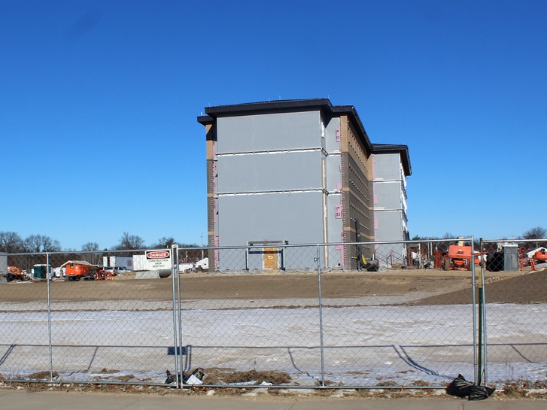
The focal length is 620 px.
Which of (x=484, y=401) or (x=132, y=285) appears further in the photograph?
(x=132, y=285)

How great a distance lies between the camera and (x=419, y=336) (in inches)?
581

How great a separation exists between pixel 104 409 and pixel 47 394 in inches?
61.9

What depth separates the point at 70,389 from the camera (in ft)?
33.3

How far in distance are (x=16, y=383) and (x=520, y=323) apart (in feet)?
40.3

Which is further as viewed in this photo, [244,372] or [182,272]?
[182,272]

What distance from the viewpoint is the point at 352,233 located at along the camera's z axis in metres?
65.2

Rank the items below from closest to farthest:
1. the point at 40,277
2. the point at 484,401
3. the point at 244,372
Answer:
1. the point at 484,401
2. the point at 244,372
3. the point at 40,277

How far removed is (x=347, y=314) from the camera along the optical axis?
2027 cm

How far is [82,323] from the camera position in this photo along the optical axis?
19.7 metres

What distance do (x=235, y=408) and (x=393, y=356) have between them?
472 centimetres

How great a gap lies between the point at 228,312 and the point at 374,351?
10181 mm

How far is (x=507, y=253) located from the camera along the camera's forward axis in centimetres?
4592

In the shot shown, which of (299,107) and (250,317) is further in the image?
(299,107)

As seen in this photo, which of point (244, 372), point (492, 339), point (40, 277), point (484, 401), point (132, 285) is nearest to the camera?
point (484, 401)

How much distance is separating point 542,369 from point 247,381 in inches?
196

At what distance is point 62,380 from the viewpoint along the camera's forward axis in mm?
10434

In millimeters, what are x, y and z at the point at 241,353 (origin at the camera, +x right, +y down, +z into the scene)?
(-671, 3158, 13245)

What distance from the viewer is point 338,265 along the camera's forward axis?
57.7m

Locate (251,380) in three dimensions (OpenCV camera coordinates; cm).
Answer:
(-35, 286, 1014)

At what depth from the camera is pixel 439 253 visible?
53954 millimetres

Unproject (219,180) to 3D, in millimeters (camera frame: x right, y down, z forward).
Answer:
(-5359, -2388, 61265)

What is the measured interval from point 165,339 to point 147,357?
2519mm
